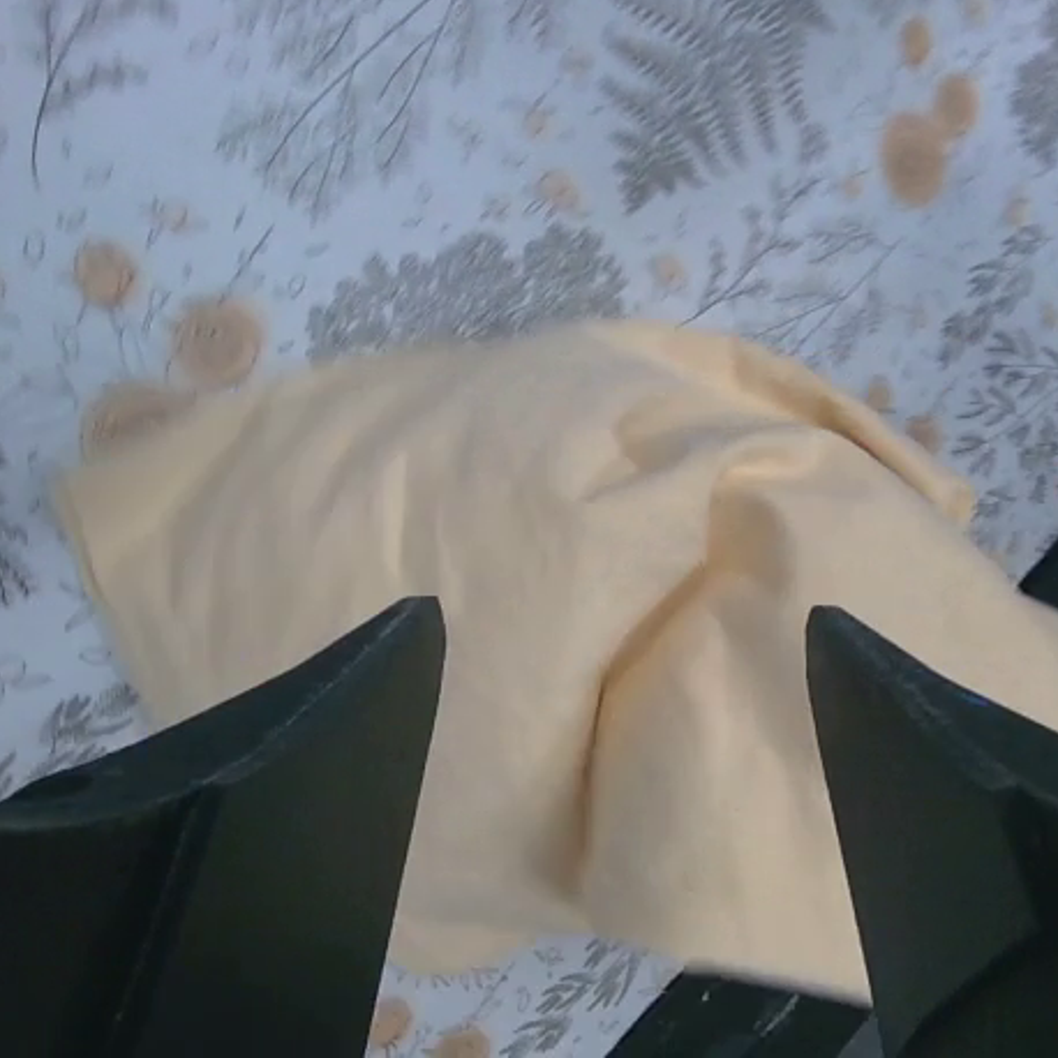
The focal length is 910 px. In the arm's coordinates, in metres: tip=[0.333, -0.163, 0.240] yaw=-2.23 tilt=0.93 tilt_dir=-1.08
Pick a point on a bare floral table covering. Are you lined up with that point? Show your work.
Bare floral table covering: at (936, 174)
Going straight down, the gripper lands at: (370, 534)
Error right in the picture ~ 0.288 m
Error up in the picture ~ 0.171 m
Picture right, in the arm's axes = (cos(yaw), sin(yaw)) = (cos(-2.23), sin(-2.23)) = (-0.612, -0.790)
Picture up, in the arm's axes = (-sin(yaw), cos(yaw)) = (0.790, -0.612)
Move = error right * picture right + error up * picture up = 0.288 * (-0.612, -0.790) + 0.171 * (0.790, -0.612) = (-0.041, -0.332) m
Target = tip + move = (0.333, -0.163) + (-0.041, -0.332) = (0.292, -0.495) m
Distance to move = sqrt((-0.041)**2 + (-0.332)**2) = 0.335 m
Lined up (within 0.02 m)? 0.335 >= 0.02, so no
